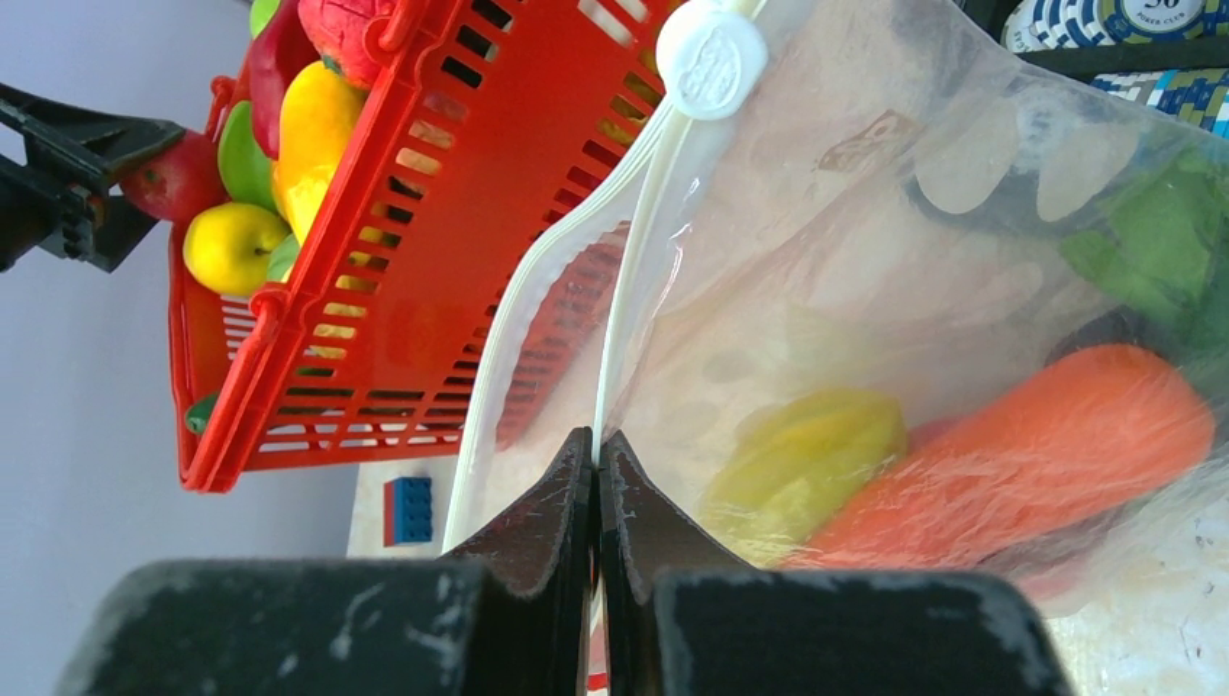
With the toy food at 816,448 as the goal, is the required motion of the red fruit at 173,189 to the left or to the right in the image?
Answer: Right.
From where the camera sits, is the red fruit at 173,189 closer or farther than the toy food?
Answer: Farther.
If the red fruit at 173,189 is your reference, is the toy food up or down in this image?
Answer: Down.
